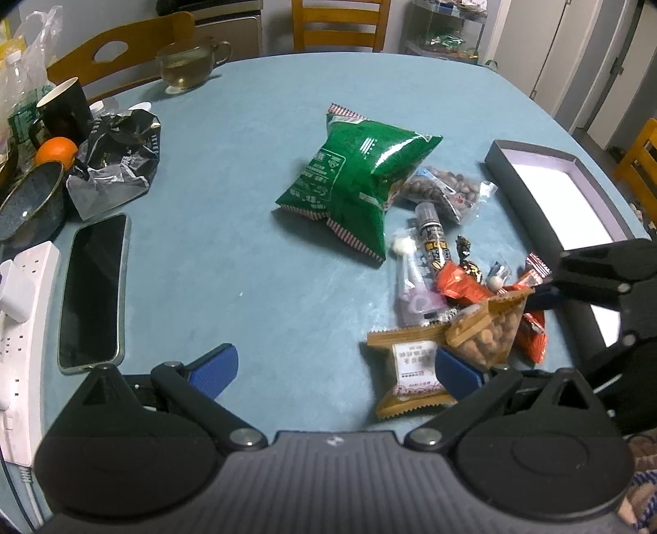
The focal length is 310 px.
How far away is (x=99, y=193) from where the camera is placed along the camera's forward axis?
245 millimetres

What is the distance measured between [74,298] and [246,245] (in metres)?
0.180

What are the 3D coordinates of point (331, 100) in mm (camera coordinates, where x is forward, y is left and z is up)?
(409, -2, 256)

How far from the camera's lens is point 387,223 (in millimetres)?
283

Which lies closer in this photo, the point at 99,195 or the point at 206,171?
the point at 99,195

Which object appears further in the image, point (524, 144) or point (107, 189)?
point (524, 144)

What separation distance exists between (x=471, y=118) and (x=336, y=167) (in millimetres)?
349

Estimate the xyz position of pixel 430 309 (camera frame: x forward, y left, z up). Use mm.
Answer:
(212, -74, -29)

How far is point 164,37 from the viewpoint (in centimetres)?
41.9

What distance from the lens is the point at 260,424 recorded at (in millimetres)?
184

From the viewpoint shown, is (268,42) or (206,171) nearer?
(206,171)

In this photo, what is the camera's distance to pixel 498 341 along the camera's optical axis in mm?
171

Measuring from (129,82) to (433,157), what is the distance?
2.188 feet

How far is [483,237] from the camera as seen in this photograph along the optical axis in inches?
11.09

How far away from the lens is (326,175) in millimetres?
227

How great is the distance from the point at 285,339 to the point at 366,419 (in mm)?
82

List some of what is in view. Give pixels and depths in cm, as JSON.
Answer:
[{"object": "shallow grey box", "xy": [534, 173], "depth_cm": 34.9}]

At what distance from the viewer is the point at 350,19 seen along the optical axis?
0.980 metres
